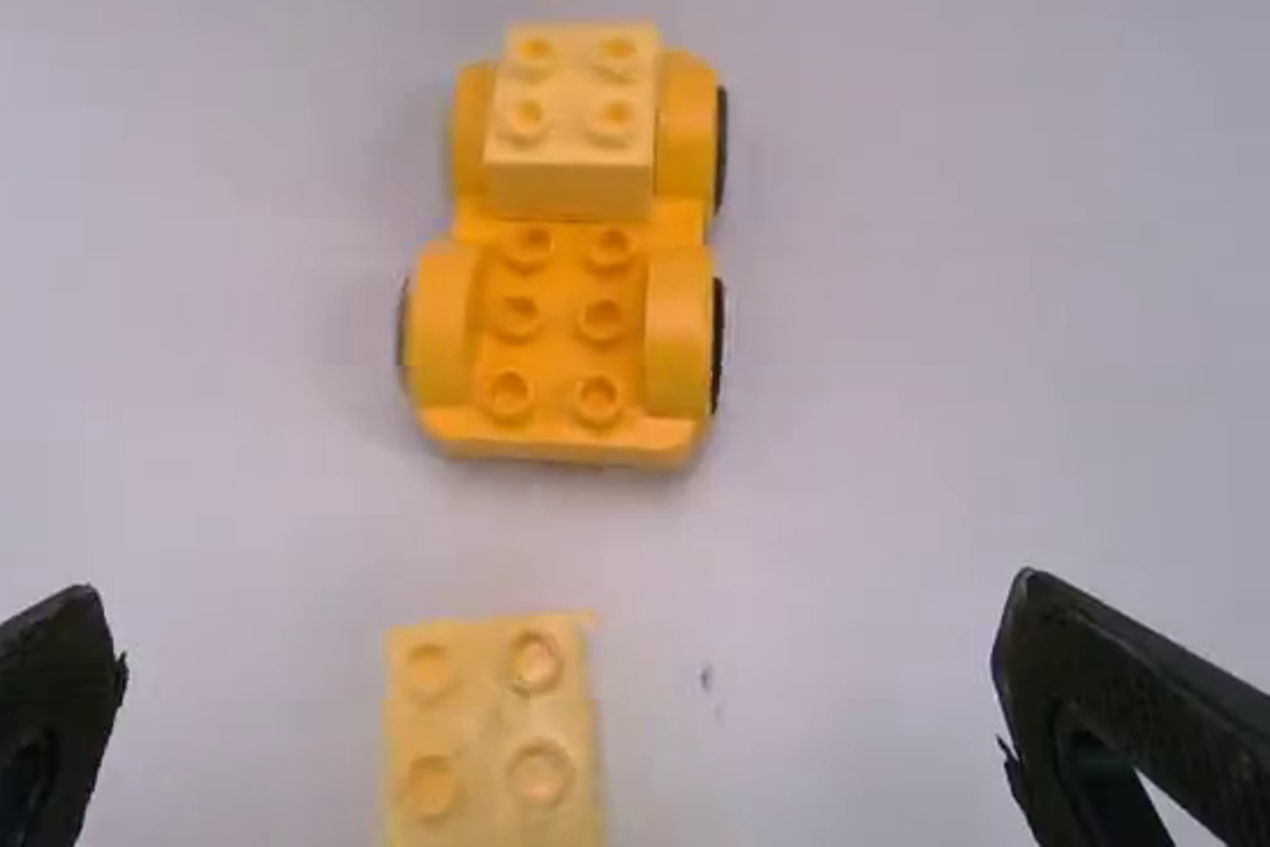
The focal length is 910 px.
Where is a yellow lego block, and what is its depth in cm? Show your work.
Pixel: (491, 718)
Edges: (387, 730), (595, 730)
Span in pixels = 595 - 387 = 208 px
Physical span ≈ 3.3 cm
Distance from the camera = focal length × physical span / span in pixels = 910 × 3.3 / 208 = 14.4 cm
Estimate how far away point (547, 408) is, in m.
0.170
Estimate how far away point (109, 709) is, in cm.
9.4
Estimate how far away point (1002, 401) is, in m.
0.183
